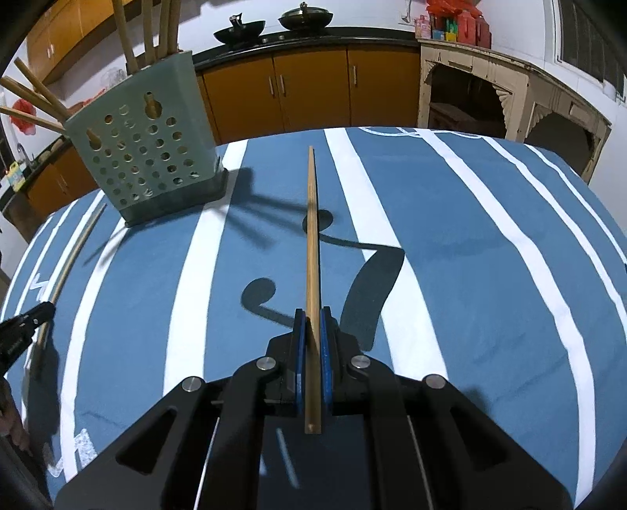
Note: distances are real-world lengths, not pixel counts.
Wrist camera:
Straight-line distance, pixel (307,93) to pixel (266,157): 44 inches.
Seen from the camera, pixel (343,348) lies at a depth of 3 inches.
Straight-line distance, pixel (343,348) to pixel (143,336): 5 inches.
Behind pixel (143,336), at a greater camera distance, sits pixel (295,87), by 36 inches.
Depth comparison of pixel (360,396) and pixel (210,66): the farther is pixel (210,66).
In camera coordinates, pixel (307,93) has a depth of 43 inches.
The distance from the camera to pixel (266,157) is 10 inches.
